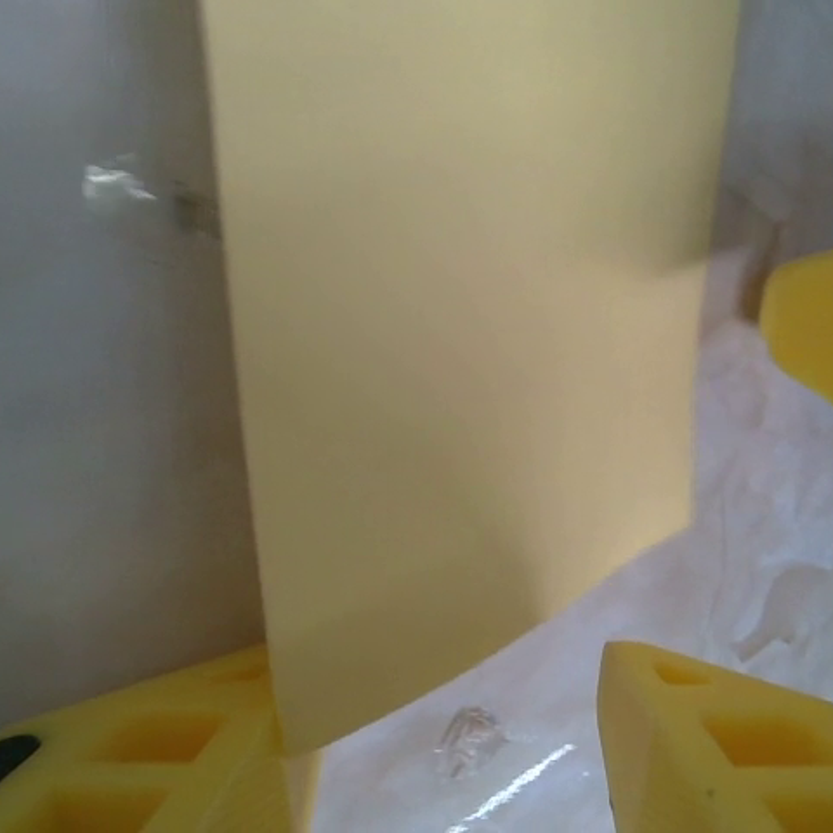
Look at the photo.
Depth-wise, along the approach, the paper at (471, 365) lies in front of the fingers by 1.9 cm.
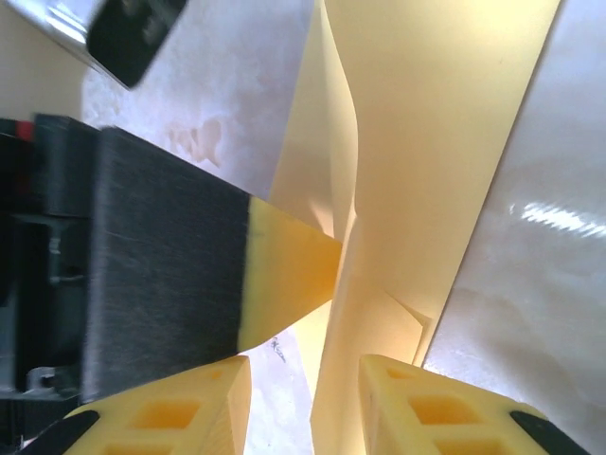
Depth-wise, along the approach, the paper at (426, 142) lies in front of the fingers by 4.7 cm.
